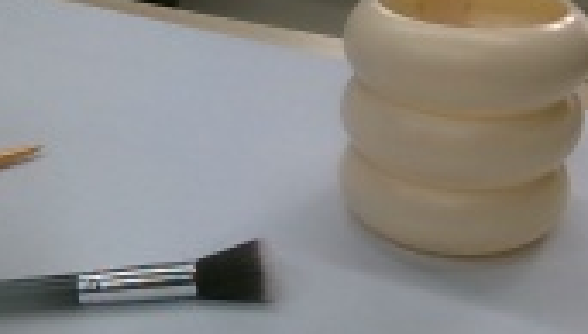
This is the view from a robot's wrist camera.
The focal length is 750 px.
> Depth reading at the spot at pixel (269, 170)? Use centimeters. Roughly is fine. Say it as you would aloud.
Thirty-nine centimetres
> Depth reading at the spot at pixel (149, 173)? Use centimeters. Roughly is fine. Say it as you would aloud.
Thirty-nine centimetres
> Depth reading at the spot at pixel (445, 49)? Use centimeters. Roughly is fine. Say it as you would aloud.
Twenty-eight centimetres
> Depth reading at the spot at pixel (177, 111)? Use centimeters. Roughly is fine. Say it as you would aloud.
Forty-six centimetres
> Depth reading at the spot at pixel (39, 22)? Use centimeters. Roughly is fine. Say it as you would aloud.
Sixty-three centimetres
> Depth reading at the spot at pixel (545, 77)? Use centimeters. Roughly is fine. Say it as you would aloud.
Twenty-eight centimetres
